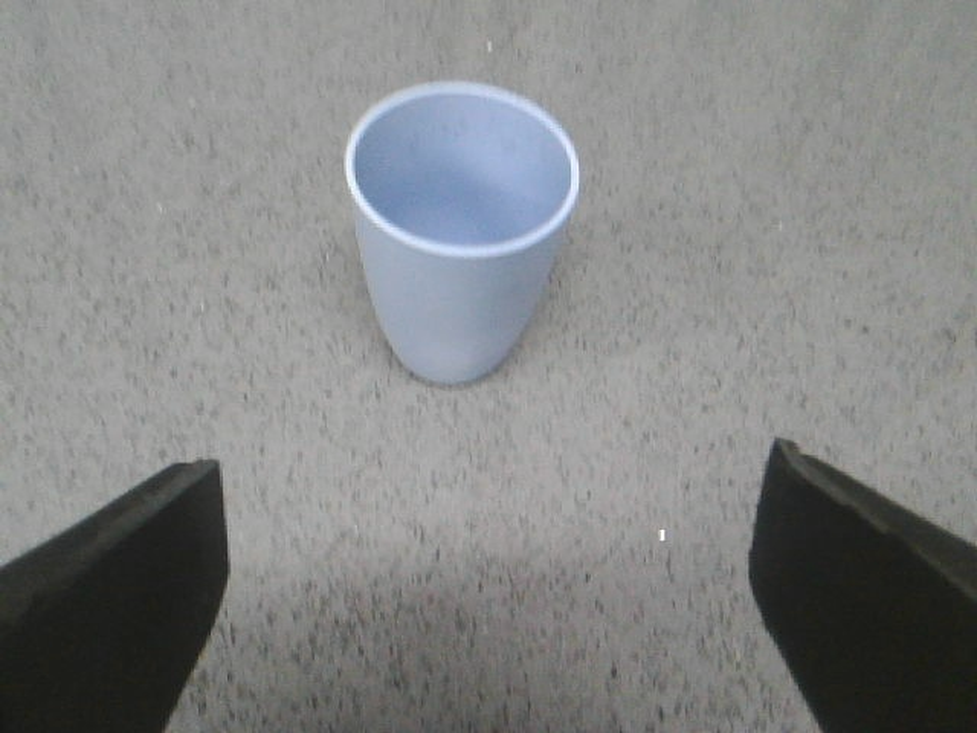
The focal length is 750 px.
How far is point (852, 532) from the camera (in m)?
0.08
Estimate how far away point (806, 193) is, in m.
0.41
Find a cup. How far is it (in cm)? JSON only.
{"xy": [463, 174], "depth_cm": 30.0}
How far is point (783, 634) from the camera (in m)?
0.09
